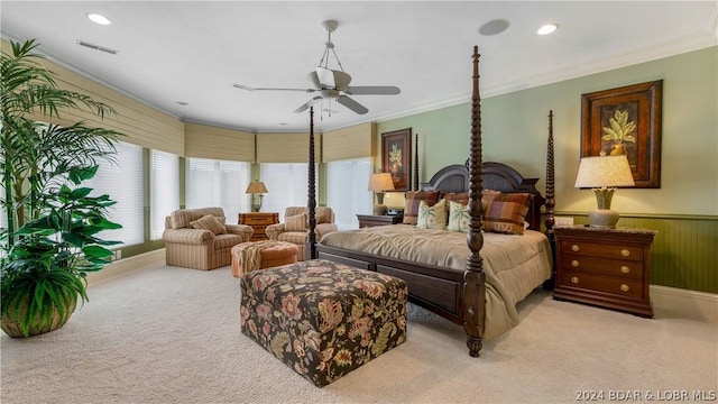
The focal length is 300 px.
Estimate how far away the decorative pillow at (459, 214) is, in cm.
362.1
